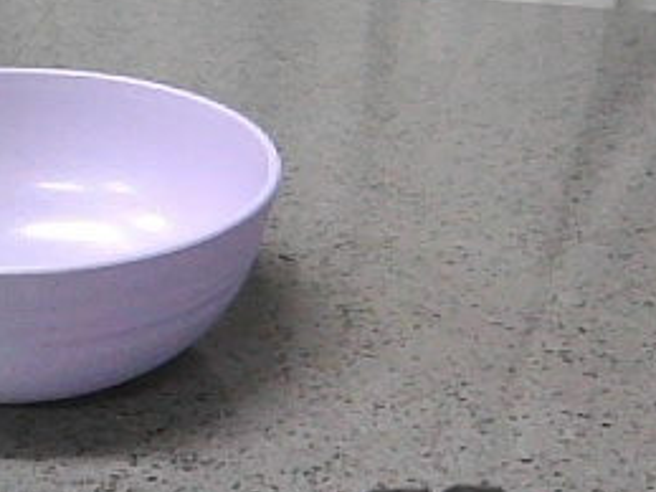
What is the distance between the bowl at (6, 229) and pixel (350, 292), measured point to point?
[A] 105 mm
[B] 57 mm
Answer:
[A]
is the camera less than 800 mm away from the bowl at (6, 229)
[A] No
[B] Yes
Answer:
[B]
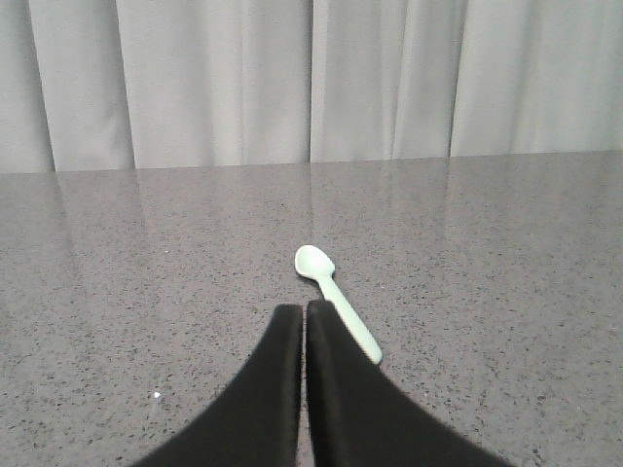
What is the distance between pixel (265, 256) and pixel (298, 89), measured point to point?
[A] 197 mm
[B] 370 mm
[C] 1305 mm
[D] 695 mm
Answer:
[B]
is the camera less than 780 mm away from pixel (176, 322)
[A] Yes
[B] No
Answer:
[A]
